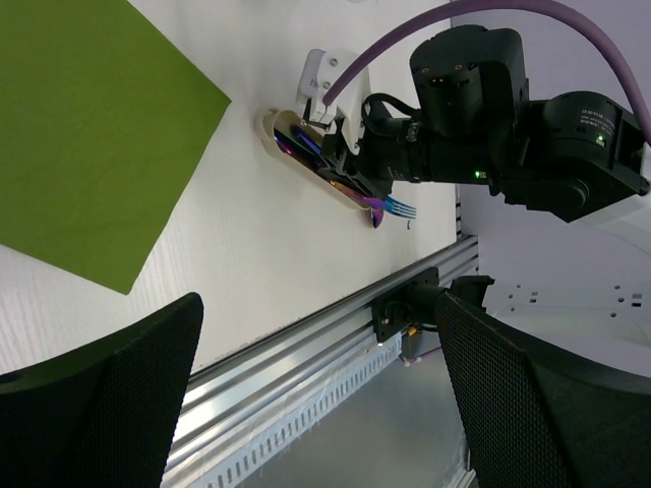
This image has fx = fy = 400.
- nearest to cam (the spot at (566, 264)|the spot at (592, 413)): spot at (592, 413)
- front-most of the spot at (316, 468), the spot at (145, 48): spot at (145, 48)
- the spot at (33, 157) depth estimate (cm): 27
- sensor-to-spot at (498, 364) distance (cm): 9
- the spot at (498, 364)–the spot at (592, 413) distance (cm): 3
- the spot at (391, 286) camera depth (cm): 61
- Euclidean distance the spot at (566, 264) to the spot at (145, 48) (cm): 79
